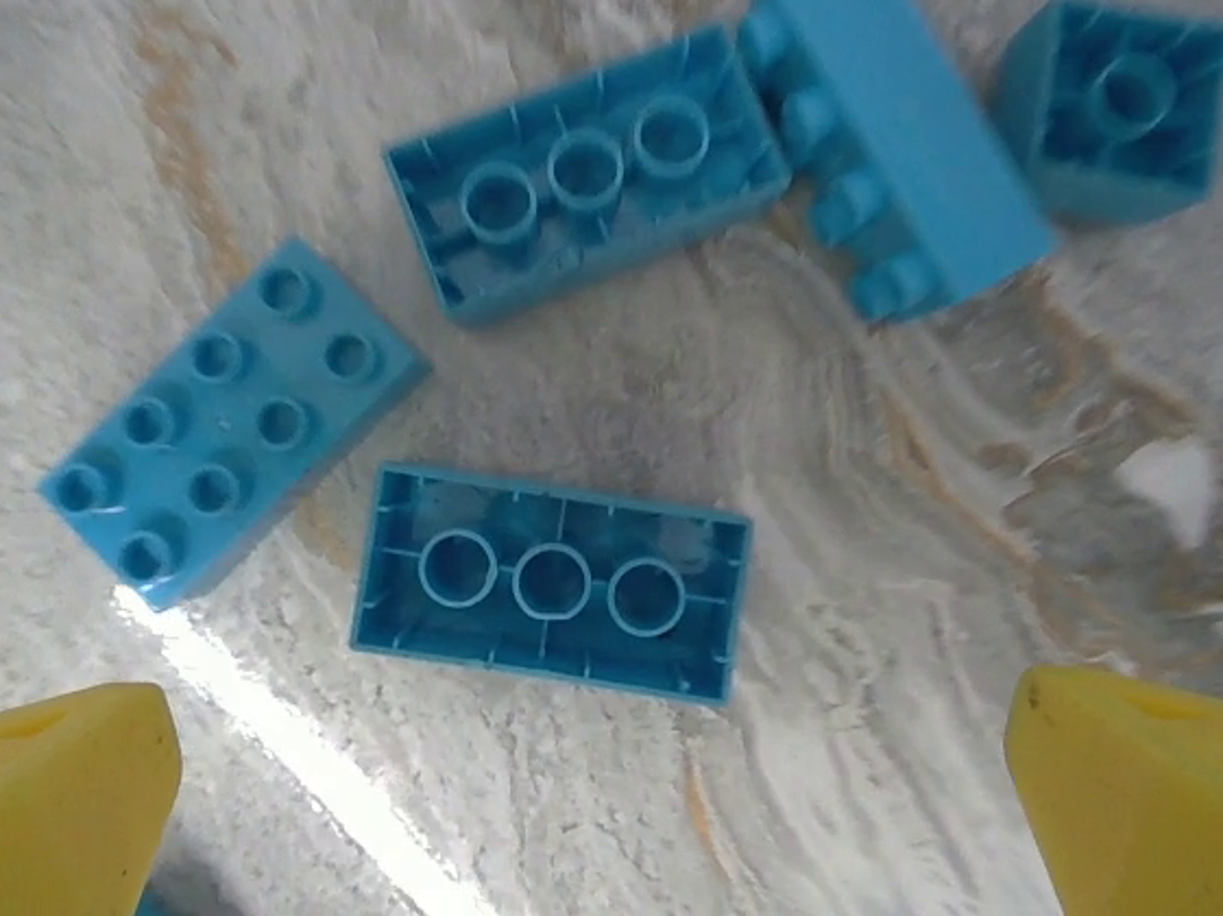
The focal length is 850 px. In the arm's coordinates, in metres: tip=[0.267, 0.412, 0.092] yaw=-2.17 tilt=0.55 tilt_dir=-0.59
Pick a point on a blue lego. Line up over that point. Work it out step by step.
Blue lego: pixel (548, 195)
Where the gripper would land: (592, 627)
Offset right in the picture ≈ -0.007 m
Offset up in the picture ≈ 0.079 m
Picture right, in the arm's axes = (cos(yaw), sin(yaw)) = (cos(-2.17), sin(-2.17)) = (-0.564, -0.826)
Picture up, in the arm's axes = (-sin(yaw), cos(yaw)) = (0.826, -0.564)
Move = offset right · picture right + offset up · picture up = -0.007 · (-0.564, -0.826) + 0.079 · (0.826, -0.564) = (0.069, -0.039) m
Target = tip + move = (0.267, 0.412) + (0.069, -0.039) = (0.336, 0.373) m
Distance to move = √(0.069² + (-0.039)²) = 0.079 m
Already lined up (within 0.02 m)? 0.079 ≥ 0.02, so no
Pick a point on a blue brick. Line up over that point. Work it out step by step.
Blue brick: pixel (267, 393)
Where the gripper would land: (592, 627)
Offset right in the picture ≈ -0.056 m
Offset up in the picture ≈ 0.043 m
Picture right, in the arm's axes = (cos(yaw), sin(yaw)) = (cos(-2.17), sin(-2.17)) = (-0.564, -0.826)
Picture up, in the arm's axes = (-sin(yaw), cos(yaw)) = (0.826, -0.564)
Move = offset right · picture right + offset up · picture up = -0.056 · (-0.564, -0.826) + 0.043 · (0.826, -0.564) = (0.067, 0.022) m
Target = tip + move = (0.267, 0.412) + (0.067, 0.022) = (0.334, 0.434) m
Distance to move = √(0.067² + 0.022²) = 0.071 m
Already lined up (within 0.02 m)? 0.071 ≥ 0.02, so no
